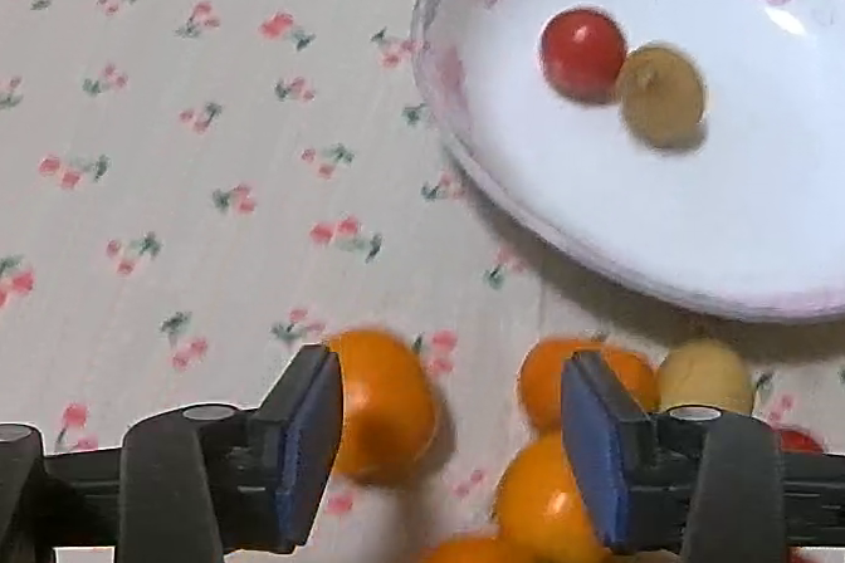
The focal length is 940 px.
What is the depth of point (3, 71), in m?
0.279
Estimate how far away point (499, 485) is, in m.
0.205
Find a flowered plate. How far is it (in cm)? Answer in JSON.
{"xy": [814, 275], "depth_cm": 26.9}
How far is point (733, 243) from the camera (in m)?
0.280
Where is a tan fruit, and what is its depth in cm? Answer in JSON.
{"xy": [703, 376], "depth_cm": 22.7}
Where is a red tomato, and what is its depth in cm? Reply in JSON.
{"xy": [584, 52], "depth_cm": 29.6}
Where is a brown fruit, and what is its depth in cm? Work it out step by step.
Location: (663, 96)
Opposite edges: (656, 151), (663, 46)
Span in the image = √((663 - 656)² + (151 - 46)²) = 105 px
True span ≈ 3.4 cm
Depth = focal length · true span / span in the image = 940 · 3.4 / 105 = 30.4 cm
